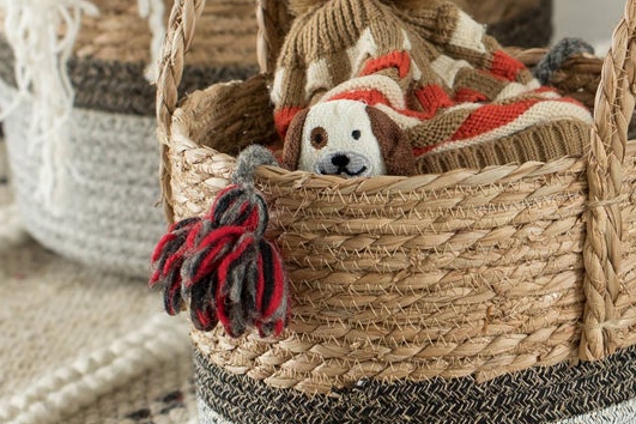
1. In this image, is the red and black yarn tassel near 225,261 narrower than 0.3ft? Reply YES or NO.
YES
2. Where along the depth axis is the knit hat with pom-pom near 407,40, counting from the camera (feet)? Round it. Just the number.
6
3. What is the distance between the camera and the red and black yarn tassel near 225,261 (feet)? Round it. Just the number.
6
